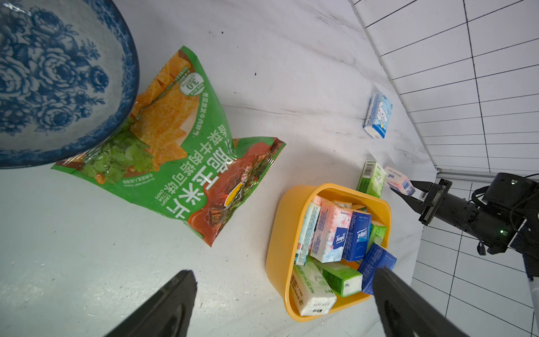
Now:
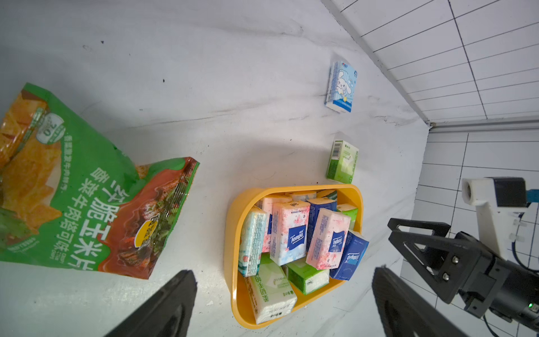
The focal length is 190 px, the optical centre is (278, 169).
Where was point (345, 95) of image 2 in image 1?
[382, 122]
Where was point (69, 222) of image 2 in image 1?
[189, 165]
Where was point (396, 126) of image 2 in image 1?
[412, 163]
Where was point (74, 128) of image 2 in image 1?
[208, 89]
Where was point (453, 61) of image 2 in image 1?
[468, 114]
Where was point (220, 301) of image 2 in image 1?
[255, 293]
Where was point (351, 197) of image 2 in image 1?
[380, 215]
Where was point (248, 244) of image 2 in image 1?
[302, 232]
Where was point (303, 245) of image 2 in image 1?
[342, 249]
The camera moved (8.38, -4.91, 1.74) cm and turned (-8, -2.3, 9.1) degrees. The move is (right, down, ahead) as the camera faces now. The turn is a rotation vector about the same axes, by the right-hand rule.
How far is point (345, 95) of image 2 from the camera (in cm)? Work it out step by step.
Match in image 1: (382, 122)
Lens distortion: small
With the camera's turn undone = (382, 122) rotated by (8, 2.3, -9.1) degrees = (386, 73)
Shift in x = 386 − 345 = 41 px
Pixels from centre = 386 − 278 = 108 px
Depth = (focal length × move right − pixels from centre × move ahead) / shift = (190 × 8.38 − 108 × 1.74) / 41 = (1592.2 − 187.92) / 41 = 1404.28 / 41 = 34.3 cm
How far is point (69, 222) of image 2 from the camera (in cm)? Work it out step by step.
Match in image 1: (189, 165)
Lens distortion: small
With the camera's turn undone = (189, 165) rotated by (8, 2.3, -9.1) degrees = (196, 152)
Shift in x = 196 − 69 = 127 px
Pixels from centre = 196 − 278 = -82 px
Depth = (focal length × move right − pixels from centre × move ahead) / shift = (190 × 8.38 − (-82) × 1.74) / 127 = (1592.2 − (-142.68)) / 127 = 1734.88 / 127 = 13.7 cm
